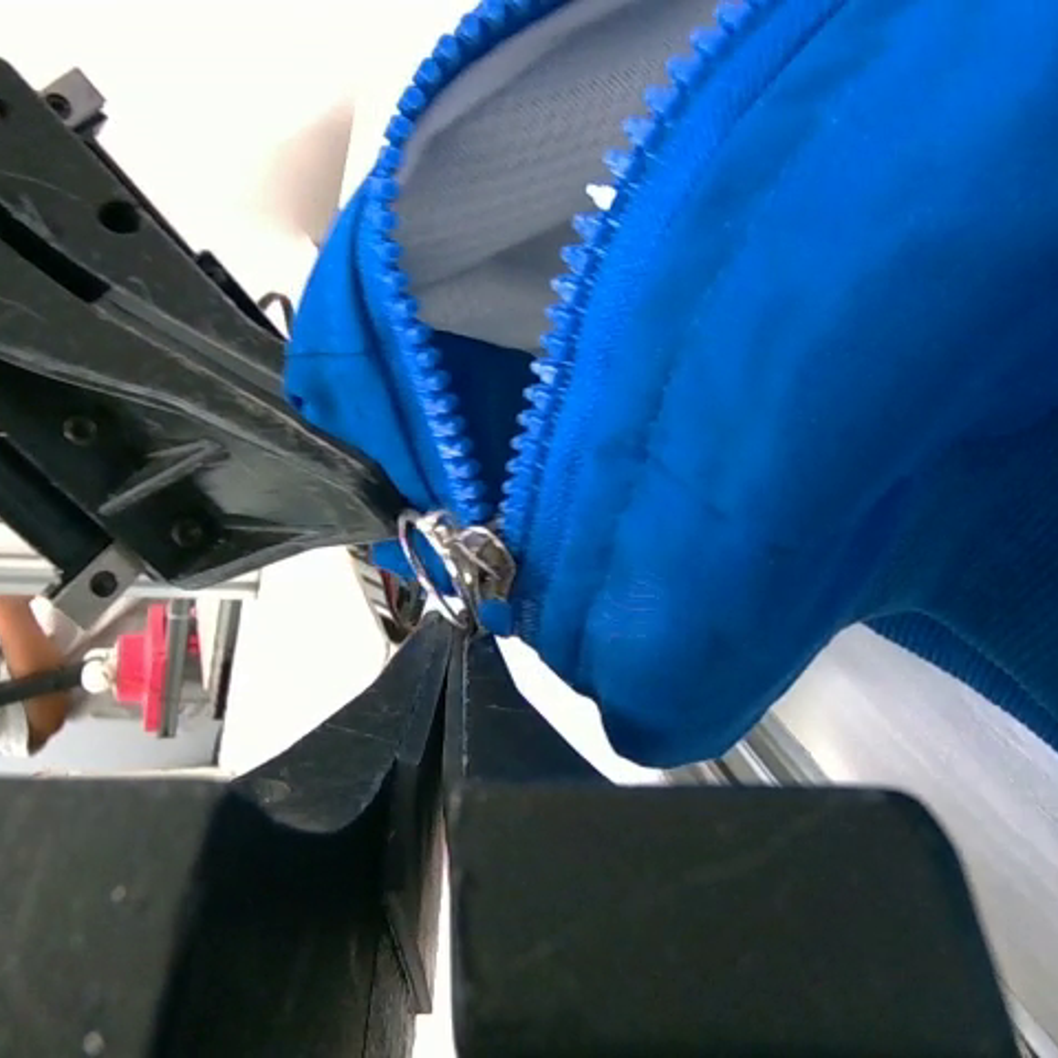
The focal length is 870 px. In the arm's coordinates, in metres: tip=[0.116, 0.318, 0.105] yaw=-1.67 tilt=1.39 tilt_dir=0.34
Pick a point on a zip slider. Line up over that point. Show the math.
Zip slider: at (466, 563)
Where the gripper would land: (852, 652)
Error right in the picture: about 0.027 m (as if seen from straight overhead; perspective puts the point's pixel left of the landing spot)
Error up in the picture: about 0.007 m
Picture right, in the arm's axes = (cos(yaw), sin(yaw)) = (cos(-1.67), sin(-1.67)) = (-0.099, -0.995)
Picture up, in the arm's axes = (-sin(yaw), cos(yaw)) = (0.995, -0.099)
Move = error right * picture right + error up * picture up = 0.027 * (-0.099, -0.995) + 0.007 * (0.995, -0.099) = (0.004, -0.028) m
Goal = tip + move = (0.116, 0.318) + (0.004, -0.028) = (0.120, 0.290) m
Distance to move = sqrt(0.004^2 + (-0.028)^2) = 0.028 m
Lined up to begin with (within 0.02 m)? 0.028 >= 0.02, so no
